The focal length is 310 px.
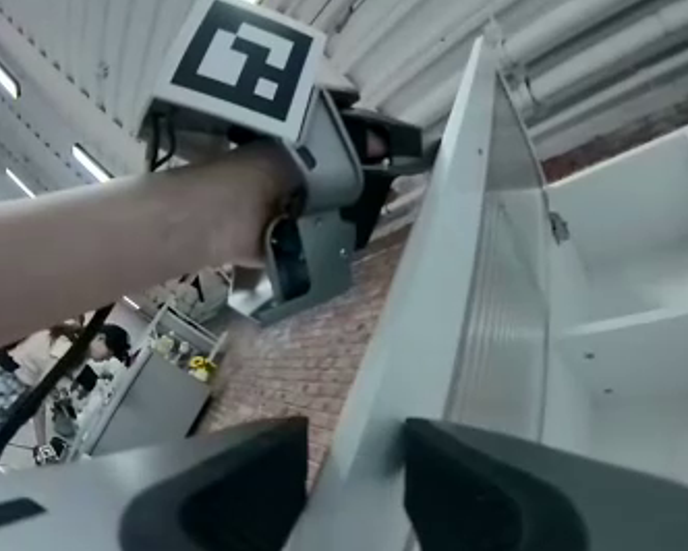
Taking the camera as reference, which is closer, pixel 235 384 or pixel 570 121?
pixel 570 121

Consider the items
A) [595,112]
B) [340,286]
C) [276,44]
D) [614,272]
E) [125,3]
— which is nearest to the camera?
[276,44]

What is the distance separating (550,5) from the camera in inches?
33.14

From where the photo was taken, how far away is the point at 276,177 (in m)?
0.16

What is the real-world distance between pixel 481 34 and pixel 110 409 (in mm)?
2892

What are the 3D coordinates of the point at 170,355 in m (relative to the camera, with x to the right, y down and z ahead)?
(-1.267, 0.592, 2.125)

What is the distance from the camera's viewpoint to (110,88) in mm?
2144

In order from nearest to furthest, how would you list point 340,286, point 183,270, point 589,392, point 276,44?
point 276,44 < point 183,270 < point 340,286 < point 589,392

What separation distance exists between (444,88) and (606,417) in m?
1.10

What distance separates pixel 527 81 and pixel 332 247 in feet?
3.68

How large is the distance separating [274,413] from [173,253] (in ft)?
4.68

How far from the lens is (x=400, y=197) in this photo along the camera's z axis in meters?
1.48

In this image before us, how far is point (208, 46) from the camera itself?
0.354ft

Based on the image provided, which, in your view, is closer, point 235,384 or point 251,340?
point 235,384

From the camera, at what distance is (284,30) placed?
0.12m

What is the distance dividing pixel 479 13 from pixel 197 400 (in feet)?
8.94

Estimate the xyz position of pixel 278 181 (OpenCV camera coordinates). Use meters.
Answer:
(-0.034, -0.049, 0.157)

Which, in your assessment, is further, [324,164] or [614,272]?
[614,272]

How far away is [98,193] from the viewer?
4.62 inches

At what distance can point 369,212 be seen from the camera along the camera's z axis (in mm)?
218

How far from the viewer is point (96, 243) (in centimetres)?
11.4

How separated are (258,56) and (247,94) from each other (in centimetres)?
2.0

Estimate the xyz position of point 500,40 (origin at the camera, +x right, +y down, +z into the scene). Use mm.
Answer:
(505, -763, 797)
